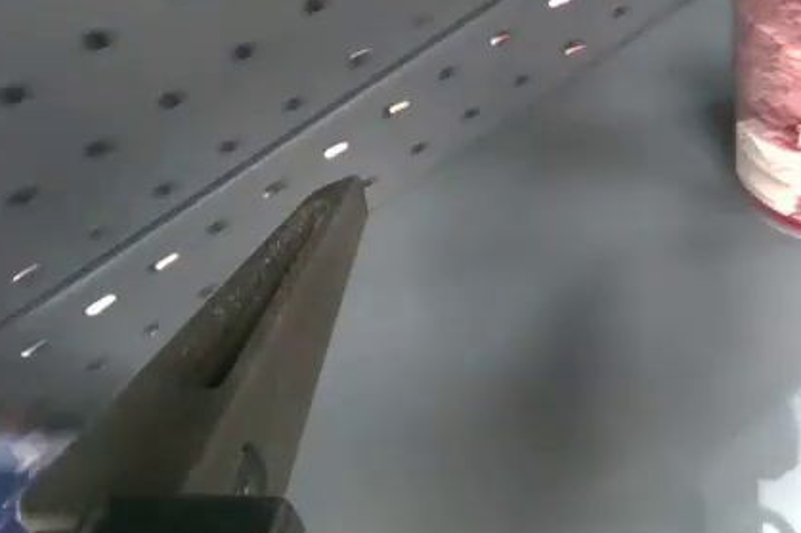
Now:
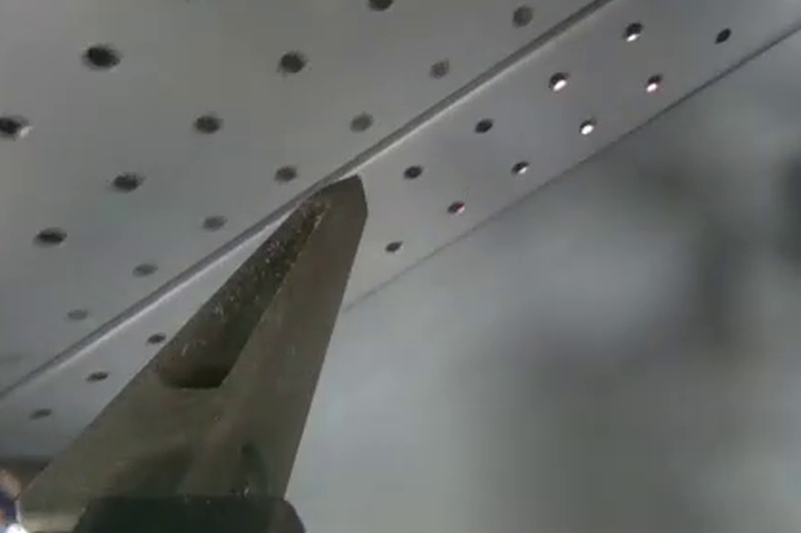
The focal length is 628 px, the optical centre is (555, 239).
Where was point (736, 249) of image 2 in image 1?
[643, 164]
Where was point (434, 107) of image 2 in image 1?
[412, 54]
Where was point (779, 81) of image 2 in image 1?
[660, 48]
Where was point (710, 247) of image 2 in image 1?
[623, 165]
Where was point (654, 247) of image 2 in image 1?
[581, 170]
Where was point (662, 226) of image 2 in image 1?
[585, 154]
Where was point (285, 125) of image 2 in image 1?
[300, 59]
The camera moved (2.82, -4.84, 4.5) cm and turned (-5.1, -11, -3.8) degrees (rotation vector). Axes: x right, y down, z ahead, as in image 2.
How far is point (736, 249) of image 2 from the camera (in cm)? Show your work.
Same point in image 1: (643, 164)
Lens distortion: small
Without the rotation = (643, 164) rotated by (5.1, 11, 3.8) degrees = (780, 112)
Disparity in y = 112 − 249 = -137 px
Pixels from centre = 112 − 239 = -127 px
Depth = (focal length × move down − pixels from centre × move ahead) ÷ disparity = (628 × (-4.84) − (-127) × 4.5) ÷ (-137) = (-3039.52 − (-571.5)) ÷ (-137) = -2468.02 ÷ (-137) = 18.0 cm
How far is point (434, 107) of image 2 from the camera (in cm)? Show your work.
Same point in image 1: (412, 54)
Lens distortion: small
Without the rotation = (412, 54) rotated by (5.1, 11, 3.8) degrees = (547, -9)
Disparity in y = -9 − 107 = -116 px
Pixels from centre = -9 − 239 = -248 px
Depth = (focal length × move down − pixels from centre × move ahead) ÷ disparity = (628 × (-4.84) − (-248) × 4.5) ÷ (-116) = (-3039.52 − (-1116)) ÷ (-116) = -1923.52 ÷ (-116) = 16.6 cm
